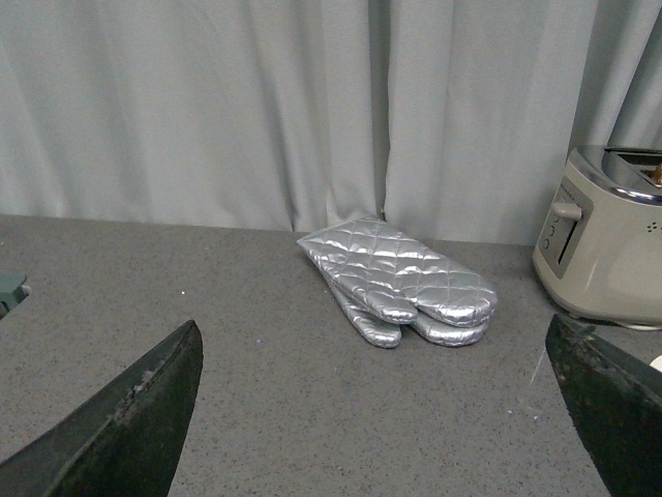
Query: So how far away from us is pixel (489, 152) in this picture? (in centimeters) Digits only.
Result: 61.1
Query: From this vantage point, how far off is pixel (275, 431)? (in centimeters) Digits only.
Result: 39.2
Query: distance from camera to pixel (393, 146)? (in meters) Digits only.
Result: 0.600
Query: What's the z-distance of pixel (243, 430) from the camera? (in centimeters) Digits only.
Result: 39.2
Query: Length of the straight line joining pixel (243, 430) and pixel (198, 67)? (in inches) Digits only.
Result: 18.7
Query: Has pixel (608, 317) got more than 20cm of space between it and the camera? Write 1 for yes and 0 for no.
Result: 1
